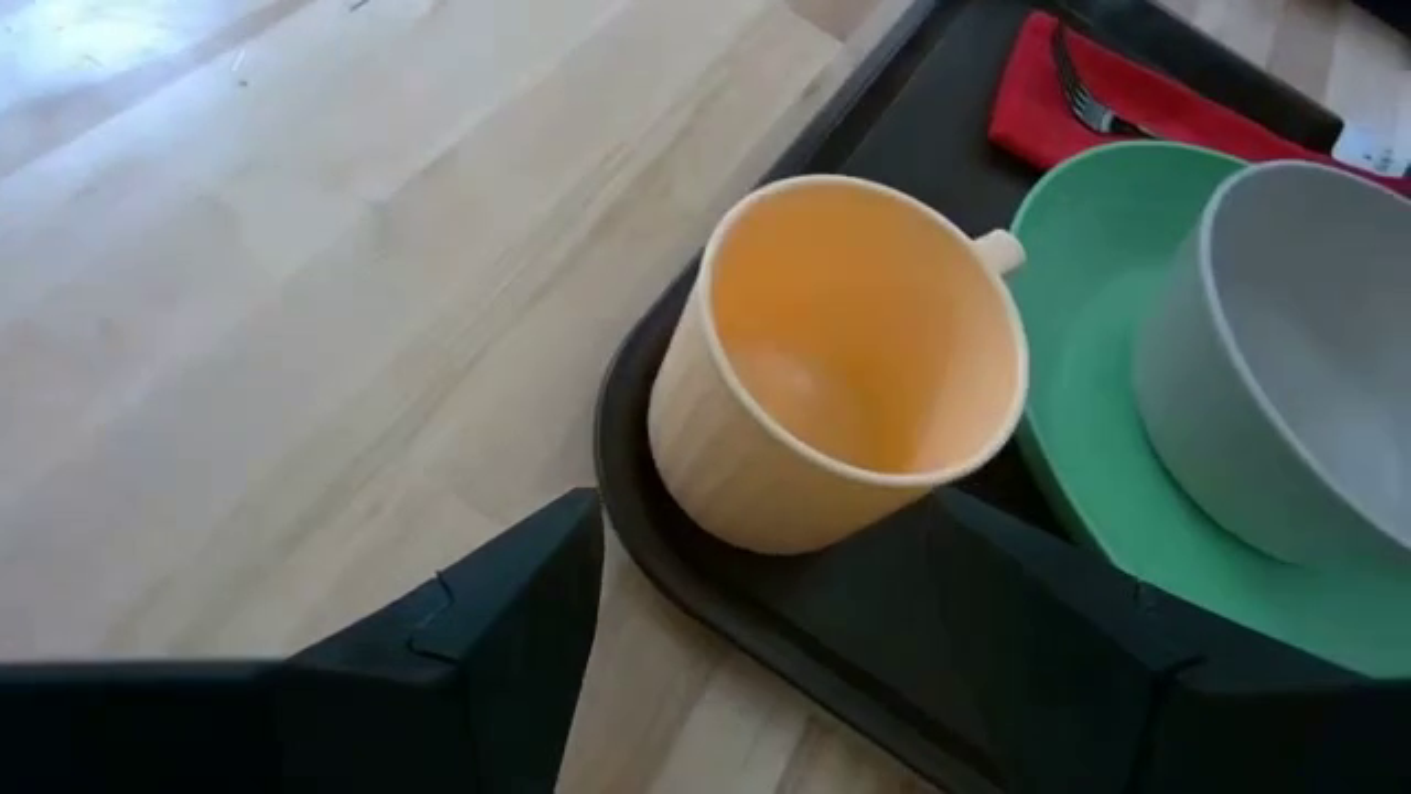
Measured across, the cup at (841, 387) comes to 0.081 m.
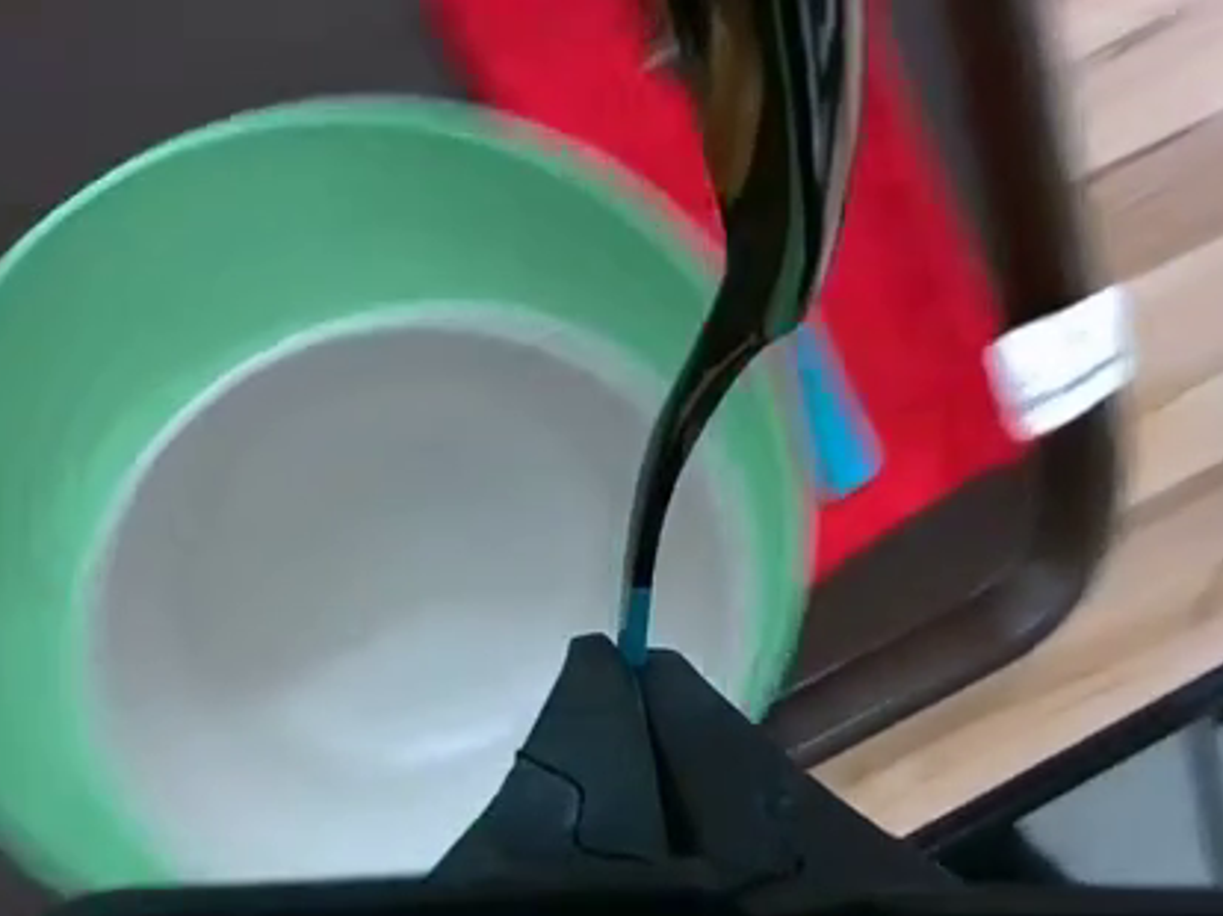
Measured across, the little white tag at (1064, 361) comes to 0.035 m.
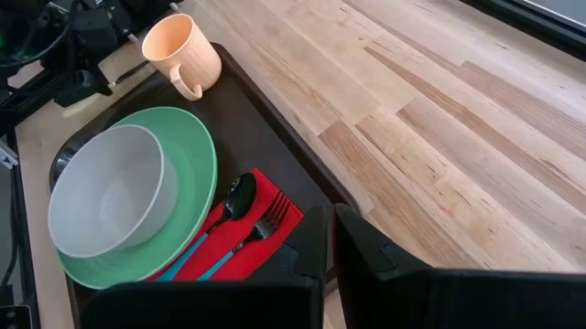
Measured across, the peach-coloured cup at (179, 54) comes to 0.078 m.
